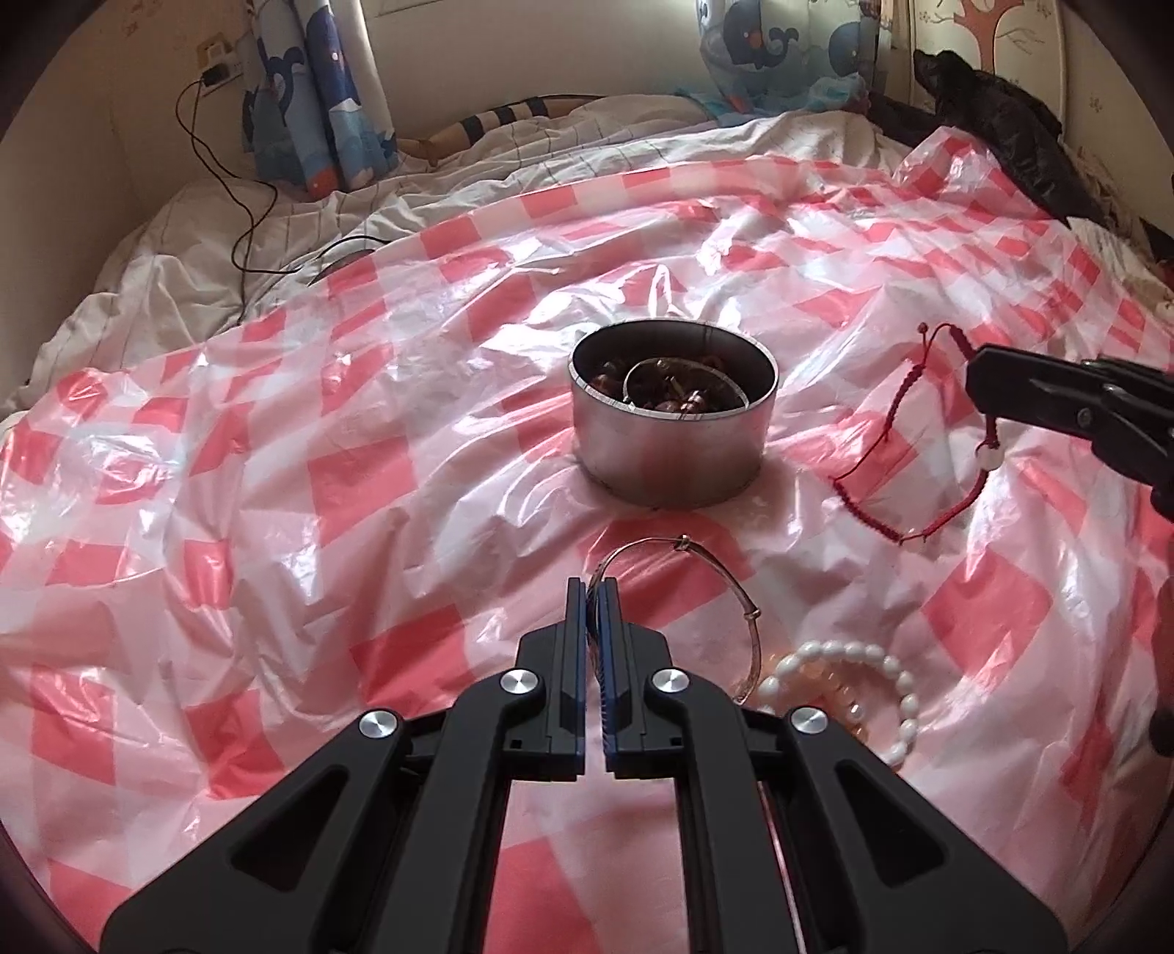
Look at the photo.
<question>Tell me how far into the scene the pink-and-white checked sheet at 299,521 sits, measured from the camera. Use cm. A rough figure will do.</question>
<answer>approx. 19 centimetres</answer>
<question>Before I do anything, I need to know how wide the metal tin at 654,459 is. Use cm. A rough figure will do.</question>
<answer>approx. 9 centimetres</answer>
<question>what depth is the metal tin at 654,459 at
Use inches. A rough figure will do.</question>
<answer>approx. 7 inches</answer>
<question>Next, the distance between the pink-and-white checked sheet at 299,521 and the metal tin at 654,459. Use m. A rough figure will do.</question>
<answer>approx. 0.17 metres</answer>
